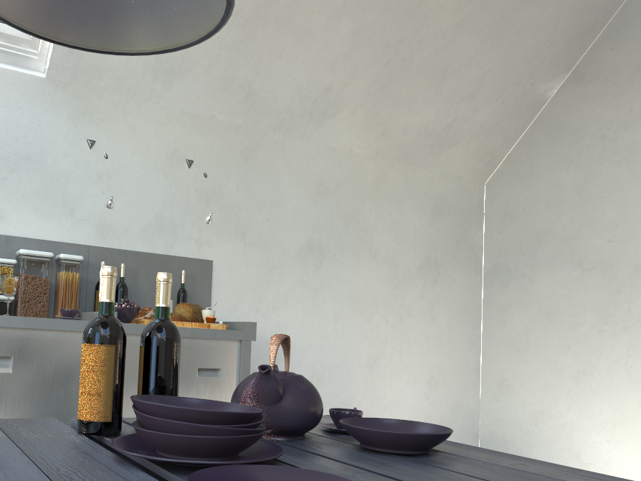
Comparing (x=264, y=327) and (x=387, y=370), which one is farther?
(x=387, y=370)

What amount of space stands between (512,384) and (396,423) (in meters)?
3.72

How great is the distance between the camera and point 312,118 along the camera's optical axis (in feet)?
13.9

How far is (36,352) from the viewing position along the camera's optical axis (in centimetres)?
262

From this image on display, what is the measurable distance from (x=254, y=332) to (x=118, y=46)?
2.26 m

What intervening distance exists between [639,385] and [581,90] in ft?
6.73

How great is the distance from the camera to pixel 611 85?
182 inches

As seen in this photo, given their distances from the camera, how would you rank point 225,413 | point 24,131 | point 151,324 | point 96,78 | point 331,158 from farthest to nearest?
1. point 331,158
2. point 96,78
3. point 24,131
4. point 151,324
5. point 225,413

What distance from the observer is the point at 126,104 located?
11.8ft

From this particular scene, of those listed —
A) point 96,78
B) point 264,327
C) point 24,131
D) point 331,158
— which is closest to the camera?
point 24,131

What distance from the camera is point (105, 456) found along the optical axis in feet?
3.25

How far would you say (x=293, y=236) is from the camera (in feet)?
13.7

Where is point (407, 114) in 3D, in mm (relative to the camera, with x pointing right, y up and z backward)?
(594, 853, -4534)

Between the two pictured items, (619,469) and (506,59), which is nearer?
(619,469)

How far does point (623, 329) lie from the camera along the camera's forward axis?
4.28 meters

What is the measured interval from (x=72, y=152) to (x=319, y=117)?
1.64 metres

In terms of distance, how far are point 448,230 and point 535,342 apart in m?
1.04

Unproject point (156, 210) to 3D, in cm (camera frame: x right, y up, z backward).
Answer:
(-95, 18, -362)

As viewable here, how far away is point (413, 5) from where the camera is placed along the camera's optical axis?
3990 mm

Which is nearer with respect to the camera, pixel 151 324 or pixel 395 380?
pixel 151 324

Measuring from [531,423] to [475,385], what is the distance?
1.69 ft

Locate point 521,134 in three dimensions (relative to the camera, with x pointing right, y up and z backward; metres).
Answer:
(1.51, 0.79, -5.12)

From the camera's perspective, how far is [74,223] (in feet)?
10.9
